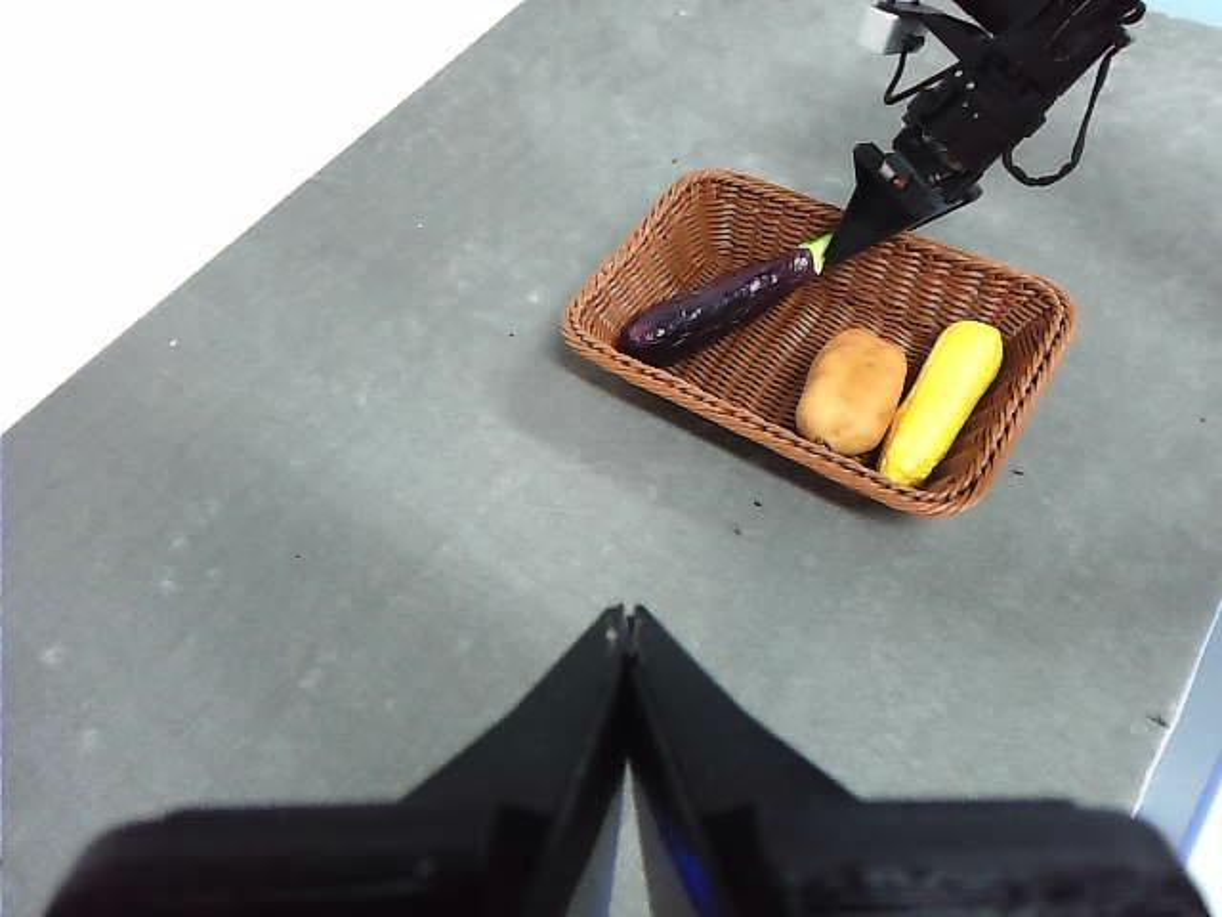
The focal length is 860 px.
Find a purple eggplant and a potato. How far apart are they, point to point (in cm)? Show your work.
Purple eggplant: at (673, 329), depth ≈ 59.6 cm
Potato: at (854, 381), depth ≈ 55.0 cm
Offset in the image plane ≈ 11.9 cm
Depth offset = 59.6 − 55.0 = 4.6 cm
Distance = √(offset in the image plane² + depth offset²) = √(11.9² + 4.6²) = 12.8 cm
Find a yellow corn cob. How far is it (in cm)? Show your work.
Pixel: (961, 367)
Edges: (913, 386), (966, 416)
Apparent size = √((966 − 913)² + (416 − 386)²) = 61 px
Real size ≈ 3.6 cm
Depth = focal length × real size ÷ apparent size = 860 × 3.6 ÷ 61 = 50.8 cm
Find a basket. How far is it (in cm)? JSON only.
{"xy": [718, 220], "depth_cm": 67.8}
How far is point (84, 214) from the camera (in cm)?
65.8
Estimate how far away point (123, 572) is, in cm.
60.1
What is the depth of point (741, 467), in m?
0.583
